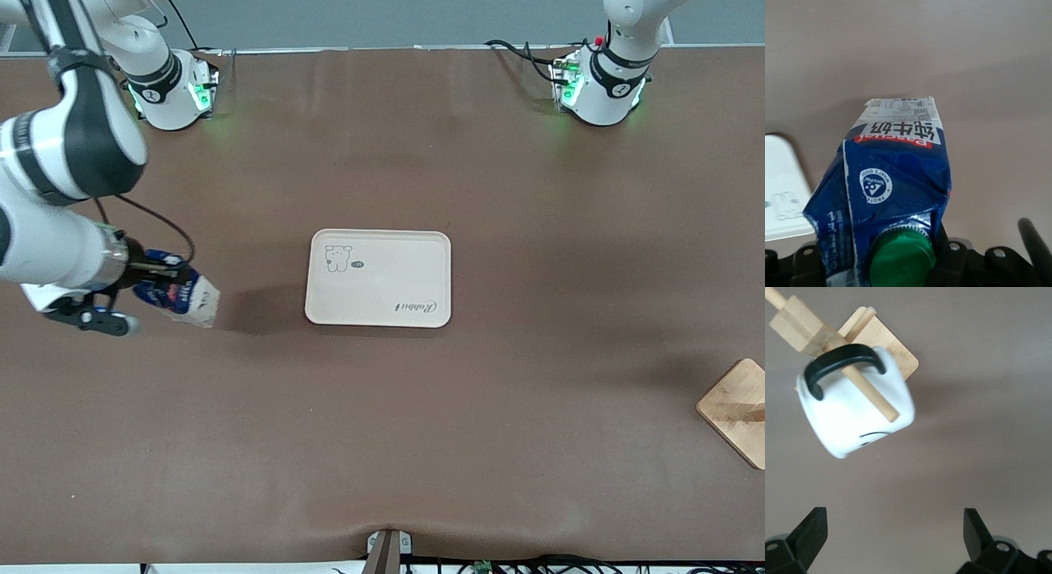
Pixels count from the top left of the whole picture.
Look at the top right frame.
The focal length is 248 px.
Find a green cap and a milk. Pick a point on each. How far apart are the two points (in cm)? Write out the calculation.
Green cap: pixel (905, 258), depth ≈ 10.6 cm
Milk: pixel (894, 172), depth ≈ 12.2 cm
Difference across the image ≈ 3.6 cm
Depth difference = 12.2 − 10.6 = 1.6 cm
Straight-line distance = √(difference across the image² + depth difference²) = √(3.6² + 1.6²) = 3.9 cm
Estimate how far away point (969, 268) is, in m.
0.105
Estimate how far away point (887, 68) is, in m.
0.382
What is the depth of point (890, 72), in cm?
38.4
